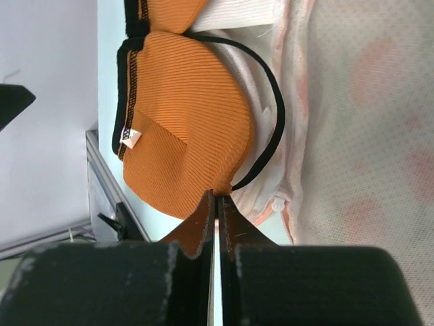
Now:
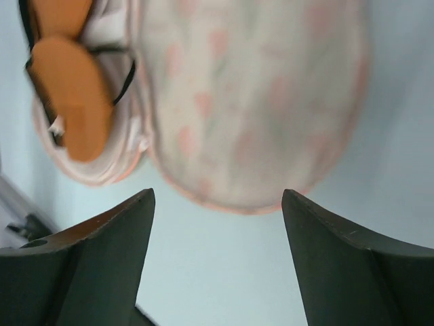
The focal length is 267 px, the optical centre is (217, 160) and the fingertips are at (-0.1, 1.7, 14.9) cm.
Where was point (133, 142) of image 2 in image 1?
[263, 198]
